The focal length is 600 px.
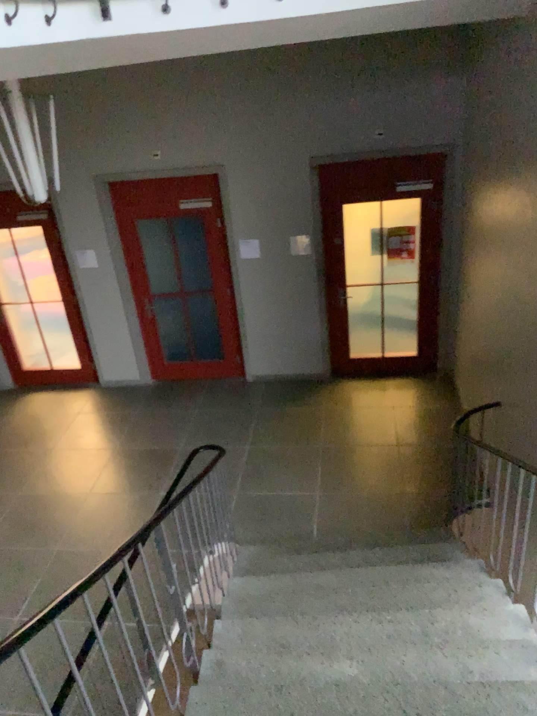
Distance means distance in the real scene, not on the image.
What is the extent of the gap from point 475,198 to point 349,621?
3.04m

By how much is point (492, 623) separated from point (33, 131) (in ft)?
12.8

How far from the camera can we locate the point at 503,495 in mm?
4418

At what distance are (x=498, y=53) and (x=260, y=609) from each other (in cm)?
371

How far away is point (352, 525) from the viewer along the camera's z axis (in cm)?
468

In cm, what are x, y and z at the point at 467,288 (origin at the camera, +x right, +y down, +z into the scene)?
(157, -49, 471)

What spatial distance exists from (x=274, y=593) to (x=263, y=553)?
0.73 meters

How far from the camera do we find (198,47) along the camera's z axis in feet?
10.0

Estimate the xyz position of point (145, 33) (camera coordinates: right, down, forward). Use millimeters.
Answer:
(-577, -1499, 2832)

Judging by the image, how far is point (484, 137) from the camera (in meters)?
4.16

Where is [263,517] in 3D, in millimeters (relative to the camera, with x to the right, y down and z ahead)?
(-36, 1370, 4898)

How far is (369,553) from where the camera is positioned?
416 cm

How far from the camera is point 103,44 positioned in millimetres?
2863

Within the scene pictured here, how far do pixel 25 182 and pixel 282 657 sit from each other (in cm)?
328

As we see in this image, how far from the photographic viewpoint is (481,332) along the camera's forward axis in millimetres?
4730

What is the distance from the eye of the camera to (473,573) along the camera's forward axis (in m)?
3.74

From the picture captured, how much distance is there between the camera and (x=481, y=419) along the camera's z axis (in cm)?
481
